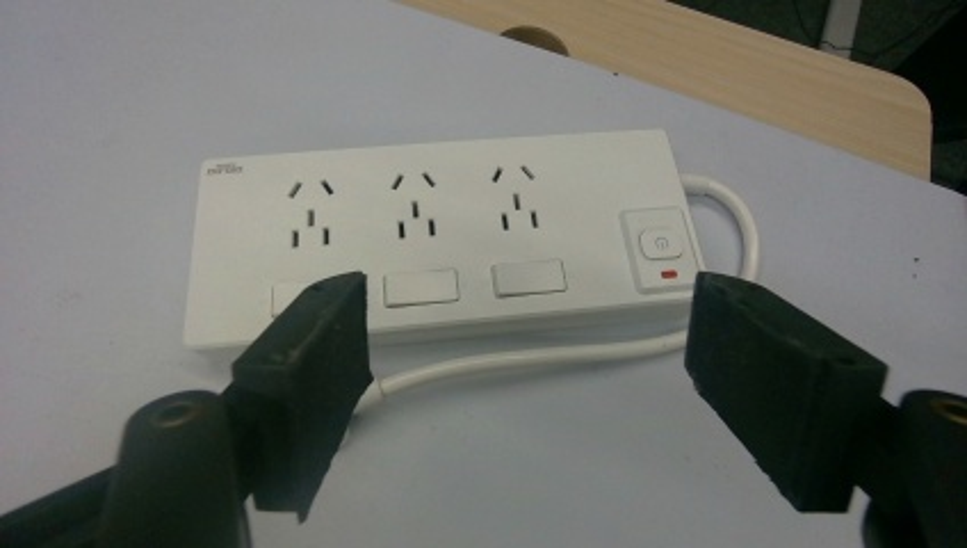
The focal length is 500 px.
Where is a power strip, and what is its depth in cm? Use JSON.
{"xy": [509, 234], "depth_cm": 21.0}
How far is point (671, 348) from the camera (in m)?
0.21
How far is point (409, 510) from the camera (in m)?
0.19
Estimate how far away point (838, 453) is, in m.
0.07
